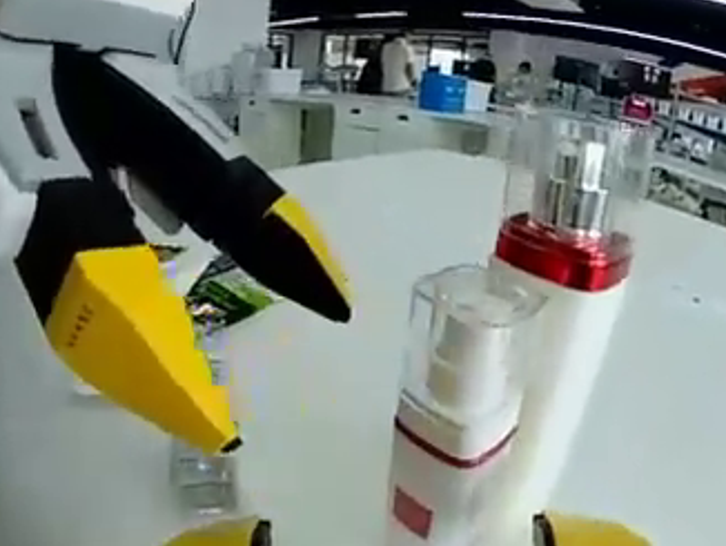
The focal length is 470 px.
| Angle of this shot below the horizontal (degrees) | 23 degrees |
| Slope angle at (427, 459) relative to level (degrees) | 87 degrees |
